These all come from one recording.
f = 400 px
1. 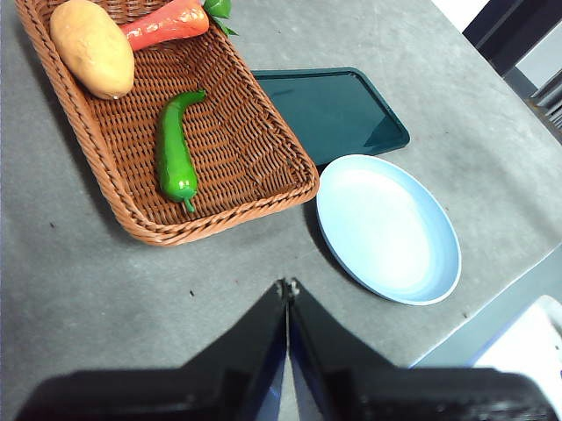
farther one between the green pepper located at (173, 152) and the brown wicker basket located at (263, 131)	The brown wicker basket.
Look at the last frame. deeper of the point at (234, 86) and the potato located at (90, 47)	The point at (234, 86).
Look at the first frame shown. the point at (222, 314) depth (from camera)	34.2cm.
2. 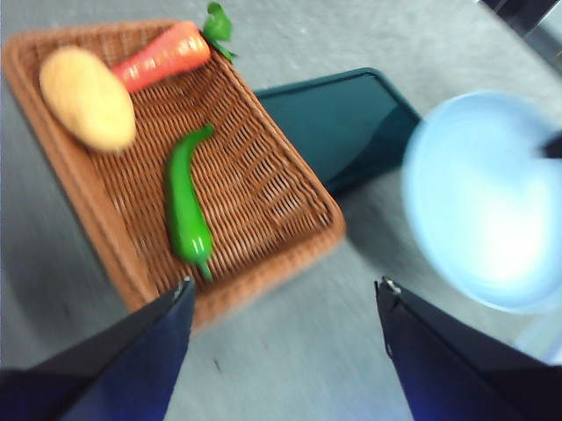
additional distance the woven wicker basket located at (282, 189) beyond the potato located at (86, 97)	6.7cm.
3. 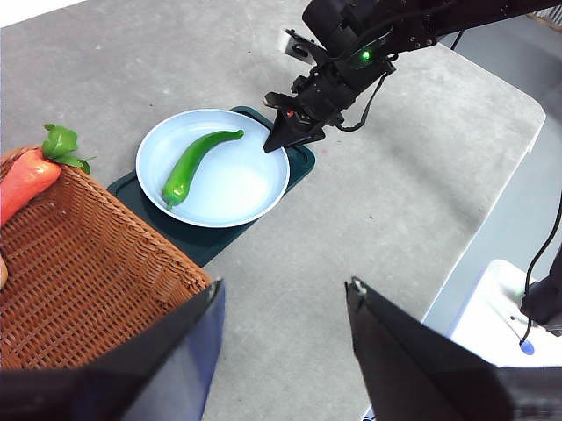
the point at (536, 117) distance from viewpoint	78.9cm.
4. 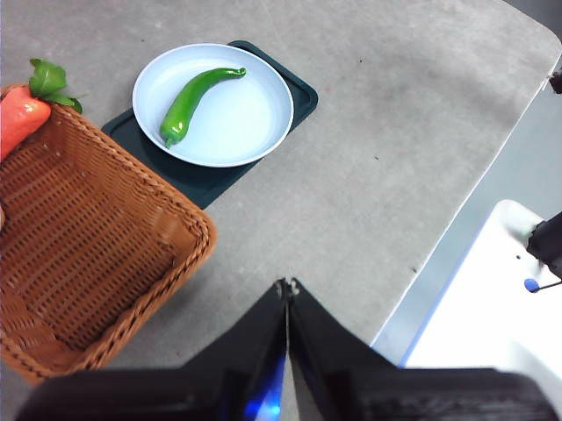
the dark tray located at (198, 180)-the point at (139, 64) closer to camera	The dark tray located at (198, 180).
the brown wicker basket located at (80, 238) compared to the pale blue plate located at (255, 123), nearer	The brown wicker basket.
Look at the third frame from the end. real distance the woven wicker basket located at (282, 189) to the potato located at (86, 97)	18.3cm.
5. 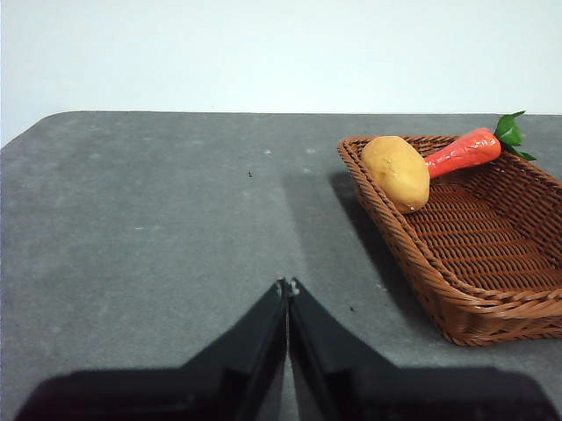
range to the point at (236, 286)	32.3cm.
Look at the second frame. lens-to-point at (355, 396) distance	34.5cm.
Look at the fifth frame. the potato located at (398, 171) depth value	38.3cm.
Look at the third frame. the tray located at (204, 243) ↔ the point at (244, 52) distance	41.5cm.
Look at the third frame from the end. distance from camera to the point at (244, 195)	54.5cm.
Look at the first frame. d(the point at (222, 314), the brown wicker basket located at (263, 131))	19.2cm.
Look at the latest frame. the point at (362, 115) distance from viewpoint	76.2cm.
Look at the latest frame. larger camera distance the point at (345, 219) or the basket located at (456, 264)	The point at (345, 219).
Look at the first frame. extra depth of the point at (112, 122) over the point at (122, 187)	9.0cm.
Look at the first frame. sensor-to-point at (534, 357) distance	47.8cm.
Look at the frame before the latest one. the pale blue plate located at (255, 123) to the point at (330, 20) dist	26.9cm.
